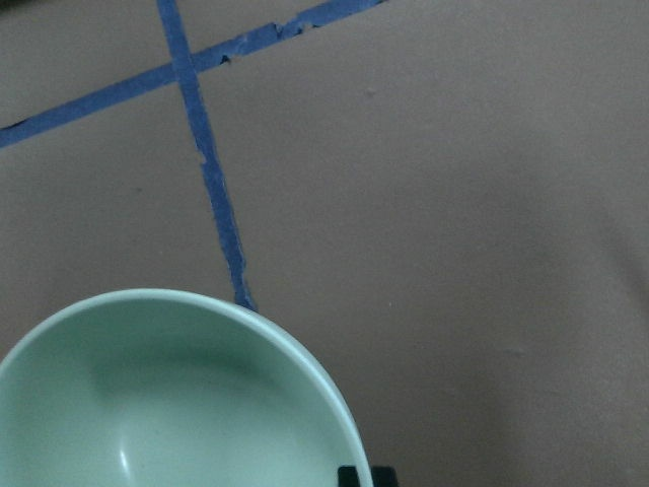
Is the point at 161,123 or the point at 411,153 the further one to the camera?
the point at 161,123

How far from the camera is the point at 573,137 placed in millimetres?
189

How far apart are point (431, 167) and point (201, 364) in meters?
0.12

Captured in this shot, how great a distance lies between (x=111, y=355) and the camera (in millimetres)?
180

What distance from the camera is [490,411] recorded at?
192 mm

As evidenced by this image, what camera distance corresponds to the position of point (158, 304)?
17.1cm

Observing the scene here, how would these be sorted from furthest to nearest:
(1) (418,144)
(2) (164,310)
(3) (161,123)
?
(3) (161,123) > (1) (418,144) > (2) (164,310)

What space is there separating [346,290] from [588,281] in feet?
0.32

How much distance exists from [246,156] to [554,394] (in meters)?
0.16

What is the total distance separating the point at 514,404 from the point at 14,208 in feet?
0.83

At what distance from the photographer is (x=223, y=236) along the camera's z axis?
0.708 feet

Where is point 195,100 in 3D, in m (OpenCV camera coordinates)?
(-0.061, -0.066, 0.220)

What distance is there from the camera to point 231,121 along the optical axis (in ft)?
0.71

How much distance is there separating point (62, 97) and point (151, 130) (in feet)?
0.17

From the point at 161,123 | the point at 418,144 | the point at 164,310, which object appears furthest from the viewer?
the point at 161,123

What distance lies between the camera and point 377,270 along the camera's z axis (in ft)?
0.67

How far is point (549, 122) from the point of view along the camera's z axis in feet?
0.63

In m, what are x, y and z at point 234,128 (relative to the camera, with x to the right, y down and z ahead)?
(-0.042, -0.052, 0.216)

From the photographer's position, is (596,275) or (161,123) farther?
(161,123)

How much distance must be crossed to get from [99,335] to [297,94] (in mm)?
129

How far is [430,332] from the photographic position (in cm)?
19.8

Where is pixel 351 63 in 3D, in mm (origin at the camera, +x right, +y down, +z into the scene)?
(11, -79, 207)
